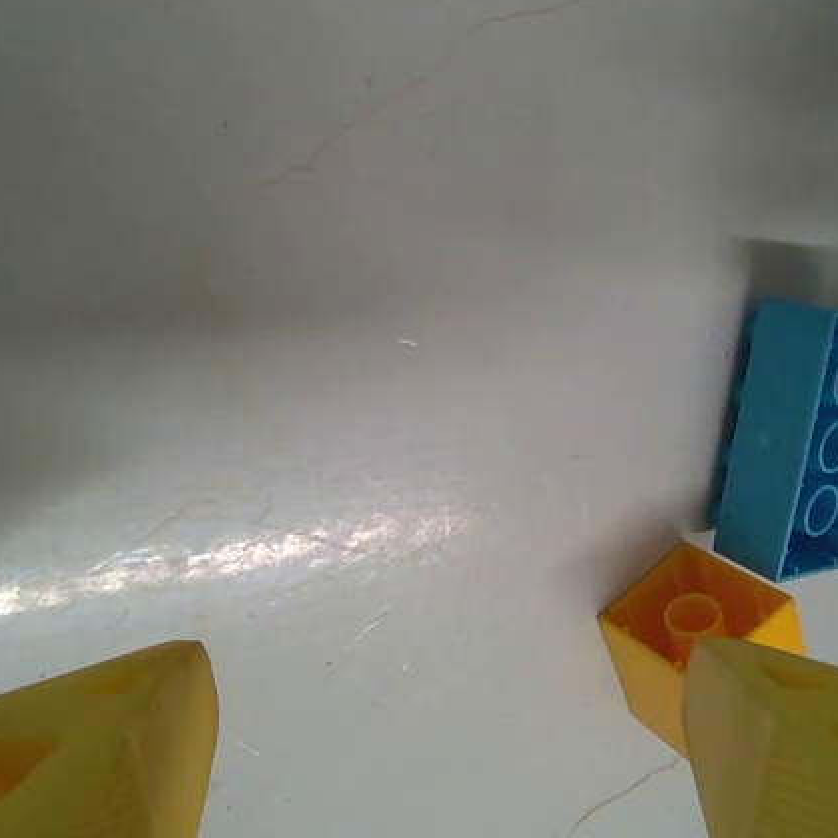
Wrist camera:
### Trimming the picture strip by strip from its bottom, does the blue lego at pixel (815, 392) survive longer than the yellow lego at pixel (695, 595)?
yes

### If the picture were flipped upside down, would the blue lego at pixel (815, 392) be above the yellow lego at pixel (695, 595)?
no

